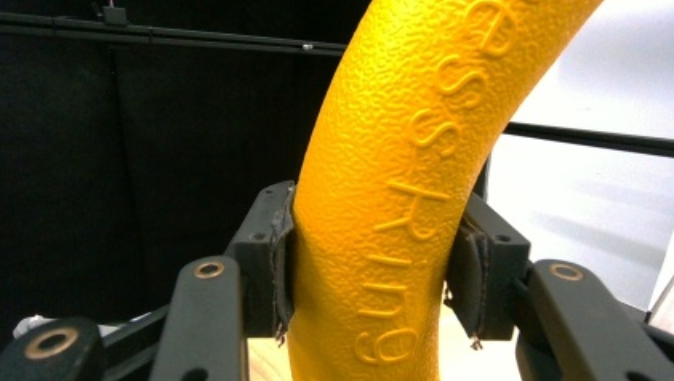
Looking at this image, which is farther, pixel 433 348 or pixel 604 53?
pixel 604 53

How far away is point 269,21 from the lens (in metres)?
1.05

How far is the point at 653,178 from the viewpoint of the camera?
1264mm

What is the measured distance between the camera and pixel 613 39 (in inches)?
50.33

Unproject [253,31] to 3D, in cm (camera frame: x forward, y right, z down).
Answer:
(103.4, -24.8, -47.6)

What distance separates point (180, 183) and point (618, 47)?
1.60 m

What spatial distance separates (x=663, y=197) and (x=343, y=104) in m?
1.66

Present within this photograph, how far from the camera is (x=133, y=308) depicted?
1064 millimetres

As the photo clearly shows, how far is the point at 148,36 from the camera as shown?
2.622 ft

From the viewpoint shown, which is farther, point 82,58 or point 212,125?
point 212,125

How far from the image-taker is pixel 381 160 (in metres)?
0.07

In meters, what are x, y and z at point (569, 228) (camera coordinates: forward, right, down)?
(1.490, 0.998, 0.162)

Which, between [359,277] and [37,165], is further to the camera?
[37,165]

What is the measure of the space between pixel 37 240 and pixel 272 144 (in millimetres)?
682

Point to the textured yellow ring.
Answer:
(397, 183)

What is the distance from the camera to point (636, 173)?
51.41 inches

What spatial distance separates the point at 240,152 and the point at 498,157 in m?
1.24

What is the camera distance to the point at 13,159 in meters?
0.79
